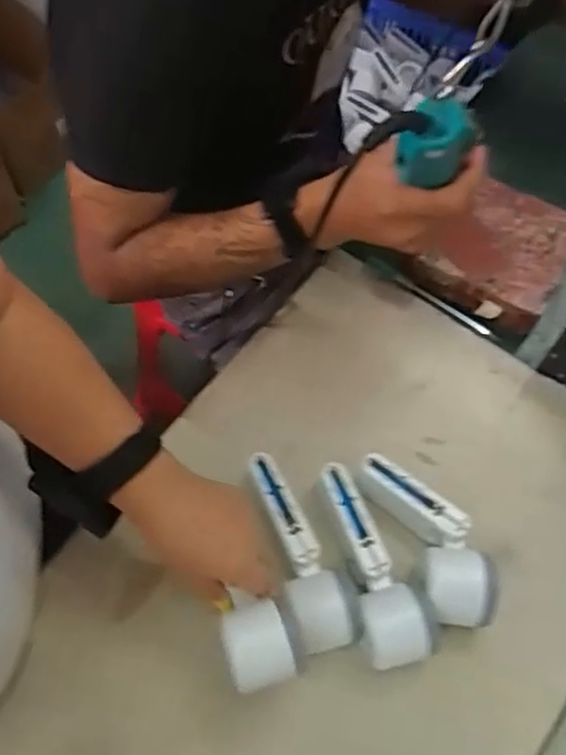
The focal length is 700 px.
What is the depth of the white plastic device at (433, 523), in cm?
59.9
